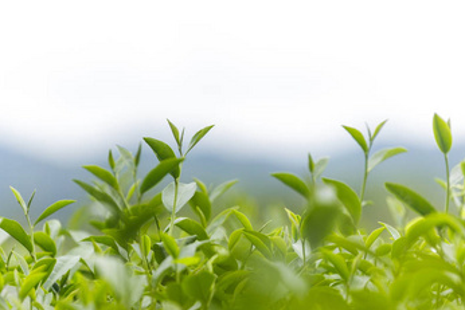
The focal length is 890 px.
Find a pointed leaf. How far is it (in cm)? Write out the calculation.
Pixel: (410, 199)
Edges: (386, 183), (434, 211)
Span in pixels = √((434 - 386)² + (211 - 183)²) = 56 px
Physical span ≈ 4.4 cm
Distance from the camera = focal length × physical span / span in pixels = 890 × 4.4 / 56 = 69.9 cm
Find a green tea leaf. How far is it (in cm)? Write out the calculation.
Pixel: (320, 216)
Edges: (311, 244), (331, 189)
Span in pixels = √((331 - 311)² + (244 - 189)²) = 59 px
Physical span ≈ 4.1 cm
Distance from the camera = focal length × physical span / span in pixels = 890 × 4.1 / 59 = 61.8 cm
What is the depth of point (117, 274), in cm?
61.4
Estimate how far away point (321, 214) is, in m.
0.614
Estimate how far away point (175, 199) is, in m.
0.809
